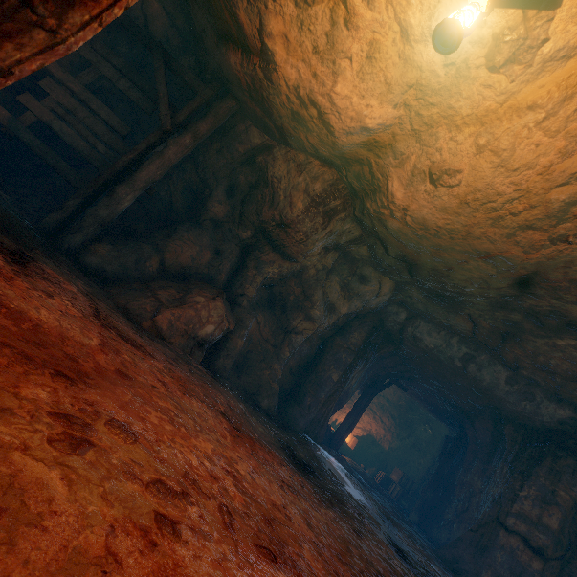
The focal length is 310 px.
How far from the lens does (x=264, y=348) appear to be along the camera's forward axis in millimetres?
8300

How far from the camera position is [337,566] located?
7.54 feet

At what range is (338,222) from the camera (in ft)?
23.5

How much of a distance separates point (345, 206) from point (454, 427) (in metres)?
13.8

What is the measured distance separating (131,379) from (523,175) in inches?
203

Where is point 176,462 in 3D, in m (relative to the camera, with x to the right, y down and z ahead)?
(-0.67, 1.04, 1.84)

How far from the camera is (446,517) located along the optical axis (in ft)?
39.1

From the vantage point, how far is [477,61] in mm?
3579

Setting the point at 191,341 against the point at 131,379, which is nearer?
the point at 131,379

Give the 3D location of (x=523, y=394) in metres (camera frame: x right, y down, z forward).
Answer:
(6.56, 2.96, 8.51)

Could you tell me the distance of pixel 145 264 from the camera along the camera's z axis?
6147mm

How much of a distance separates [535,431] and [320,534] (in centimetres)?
934

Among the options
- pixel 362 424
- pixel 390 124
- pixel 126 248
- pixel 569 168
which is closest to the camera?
pixel 569 168

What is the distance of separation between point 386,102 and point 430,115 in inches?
25.9

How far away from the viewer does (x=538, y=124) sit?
3.65 metres

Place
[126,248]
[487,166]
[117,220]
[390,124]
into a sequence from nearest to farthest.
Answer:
1. [487,166]
2. [390,124]
3. [126,248]
4. [117,220]

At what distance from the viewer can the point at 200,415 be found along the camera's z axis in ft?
9.94

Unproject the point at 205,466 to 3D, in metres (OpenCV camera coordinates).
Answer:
(-0.57, 1.21, 2.09)

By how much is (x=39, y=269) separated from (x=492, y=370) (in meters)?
10.6

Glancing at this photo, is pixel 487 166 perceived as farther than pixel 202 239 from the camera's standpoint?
No

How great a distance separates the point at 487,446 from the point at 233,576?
1269 cm

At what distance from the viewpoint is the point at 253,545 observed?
1652 millimetres

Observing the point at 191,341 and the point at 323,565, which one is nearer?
the point at 323,565
